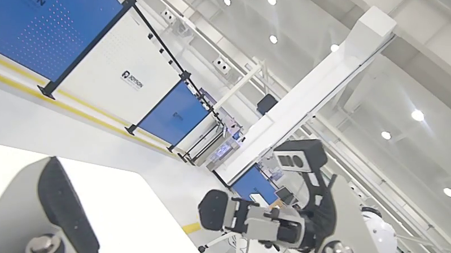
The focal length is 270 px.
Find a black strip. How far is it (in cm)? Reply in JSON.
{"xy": [130, 0], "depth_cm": 232.3}
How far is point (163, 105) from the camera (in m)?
3.955
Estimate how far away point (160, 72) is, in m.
3.366
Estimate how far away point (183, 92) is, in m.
4.022
